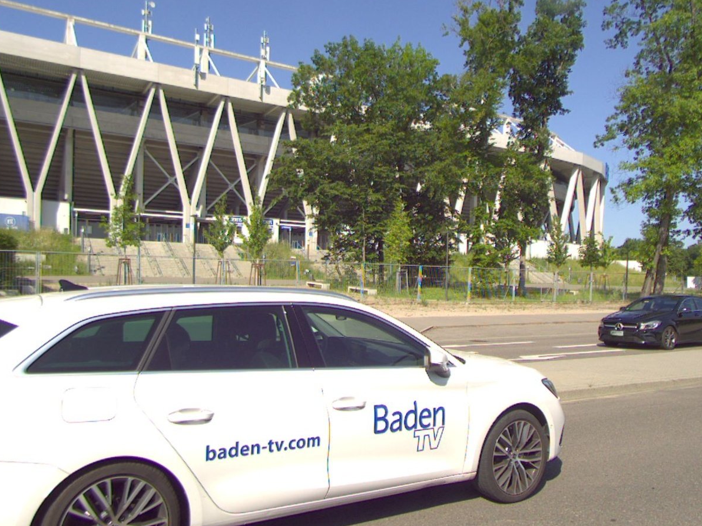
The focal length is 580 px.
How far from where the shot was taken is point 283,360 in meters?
3.19

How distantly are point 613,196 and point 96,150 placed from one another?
60.9 metres

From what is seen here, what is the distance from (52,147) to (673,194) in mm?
65892

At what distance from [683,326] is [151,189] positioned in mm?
66686

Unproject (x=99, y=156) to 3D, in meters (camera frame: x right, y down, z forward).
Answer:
(-26.69, -10.84, 61.22)

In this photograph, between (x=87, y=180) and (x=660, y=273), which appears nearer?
(x=660, y=273)

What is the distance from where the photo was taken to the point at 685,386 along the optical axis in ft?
28.4

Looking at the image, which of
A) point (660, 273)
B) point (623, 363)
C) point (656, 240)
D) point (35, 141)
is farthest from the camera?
point (35, 141)

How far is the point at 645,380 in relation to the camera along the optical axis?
353 inches

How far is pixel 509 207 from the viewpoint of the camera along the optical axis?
38064mm

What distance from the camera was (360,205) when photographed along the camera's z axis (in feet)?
143

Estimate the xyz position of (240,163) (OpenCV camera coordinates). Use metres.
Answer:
(-13.33, -11.48, 69.72)

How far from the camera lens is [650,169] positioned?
3318cm

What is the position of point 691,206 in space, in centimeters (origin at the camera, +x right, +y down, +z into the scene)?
(2369, -374, 4114)

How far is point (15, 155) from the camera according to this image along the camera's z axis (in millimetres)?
57021

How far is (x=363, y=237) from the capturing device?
1827 inches

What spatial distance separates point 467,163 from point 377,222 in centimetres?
743

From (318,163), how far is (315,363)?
40210mm

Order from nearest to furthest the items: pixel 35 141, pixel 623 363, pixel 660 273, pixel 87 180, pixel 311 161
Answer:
pixel 623 363 < pixel 660 273 < pixel 311 161 < pixel 35 141 < pixel 87 180

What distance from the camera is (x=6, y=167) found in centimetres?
7069

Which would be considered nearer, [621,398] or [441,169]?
[621,398]

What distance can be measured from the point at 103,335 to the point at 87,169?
80.3 meters

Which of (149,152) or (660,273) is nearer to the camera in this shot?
(660,273)
